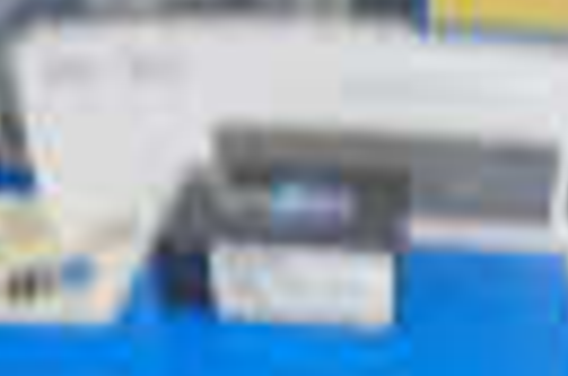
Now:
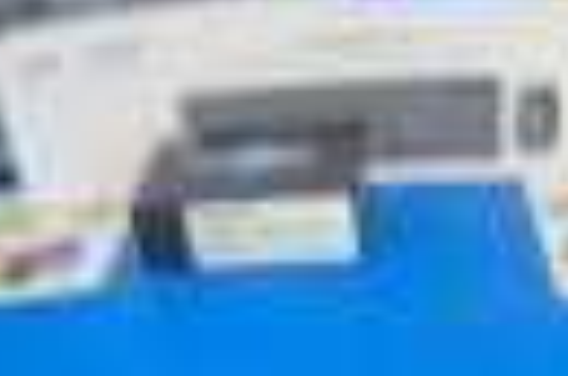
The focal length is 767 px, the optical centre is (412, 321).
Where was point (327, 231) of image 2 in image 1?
[363, 292]
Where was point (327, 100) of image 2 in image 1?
[374, 147]
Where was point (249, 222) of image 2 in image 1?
[279, 272]
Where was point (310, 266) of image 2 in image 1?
[339, 326]
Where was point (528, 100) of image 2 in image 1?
out of view
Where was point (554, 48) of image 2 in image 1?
out of view
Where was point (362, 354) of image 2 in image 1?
out of view
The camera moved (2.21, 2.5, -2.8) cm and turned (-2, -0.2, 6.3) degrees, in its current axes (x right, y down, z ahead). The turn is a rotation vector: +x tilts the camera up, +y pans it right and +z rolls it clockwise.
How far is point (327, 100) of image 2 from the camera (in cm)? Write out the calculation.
Same point in image 1: (374, 147)
Lens distortion: too large to triangulate
Depth ~ 50.3 cm
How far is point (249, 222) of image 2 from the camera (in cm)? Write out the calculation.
Same point in image 1: (279, 272)
Lens distortion: small
Without the rotation = (279, 272) rotated by (2, 0.2, -6.3) degrees = (275, 260)
Parallax in y = 260 - 222 = 38 px
Pixels from centre = 260 - 321 = -61 px
Depth = (focal length * move down - pixels from centre * move ahead) / parallax = (767 * 2.5 - (-61) * (-2.8)) / 38 = (1917.5 - 170.8) / 38 = 1746.7 / 38 = 46.0 cm
